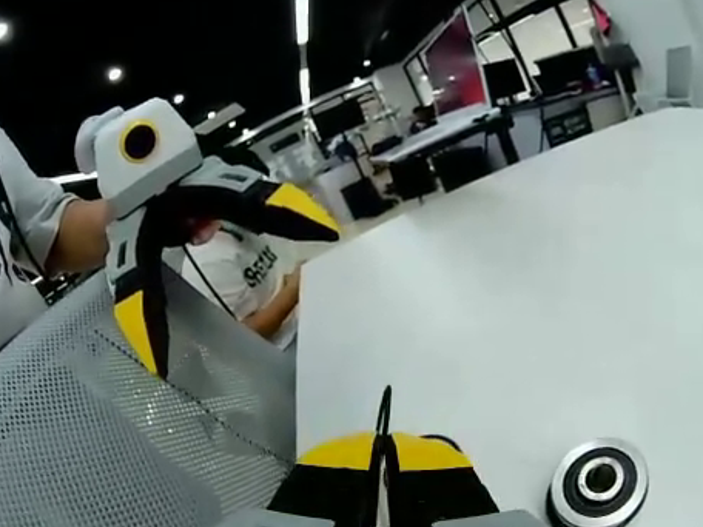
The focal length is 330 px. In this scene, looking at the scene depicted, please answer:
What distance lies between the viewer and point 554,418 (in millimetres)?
129

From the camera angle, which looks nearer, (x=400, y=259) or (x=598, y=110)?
(x=400, y=259)

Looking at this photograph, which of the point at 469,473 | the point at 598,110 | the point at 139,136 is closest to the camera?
the point at 469,473

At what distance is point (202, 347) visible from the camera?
245 mm

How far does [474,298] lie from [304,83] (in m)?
4.677

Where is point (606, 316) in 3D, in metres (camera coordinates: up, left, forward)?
(-0.035, -0.167, 0.164)

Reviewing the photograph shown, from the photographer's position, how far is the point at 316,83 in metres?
4.359

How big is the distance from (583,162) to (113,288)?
62.3cm

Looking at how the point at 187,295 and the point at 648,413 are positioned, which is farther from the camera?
the point at 187,295

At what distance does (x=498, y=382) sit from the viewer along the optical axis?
0.170 m

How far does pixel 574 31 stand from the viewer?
205.5cm

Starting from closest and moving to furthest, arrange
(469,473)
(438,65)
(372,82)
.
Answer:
1. (469,473)
2. (438,65)
3. (372,82)

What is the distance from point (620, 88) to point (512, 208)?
2197 mm

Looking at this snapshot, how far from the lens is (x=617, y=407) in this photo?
11.0 centimetres

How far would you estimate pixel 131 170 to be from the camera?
0.567 ft

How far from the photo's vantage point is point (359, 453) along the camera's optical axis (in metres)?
0.085

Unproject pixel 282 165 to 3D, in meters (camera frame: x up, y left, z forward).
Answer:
(1.383, 0.990, 4.421)

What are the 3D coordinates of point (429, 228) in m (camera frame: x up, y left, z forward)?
(0.051, -0.113, 0.465)

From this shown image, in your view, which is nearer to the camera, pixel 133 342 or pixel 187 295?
pixel 133 342

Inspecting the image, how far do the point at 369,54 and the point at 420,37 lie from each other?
0.804 m

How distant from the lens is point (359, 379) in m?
0.235

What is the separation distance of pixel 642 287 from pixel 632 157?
36.3 cm

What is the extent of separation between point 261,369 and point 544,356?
0.761ft
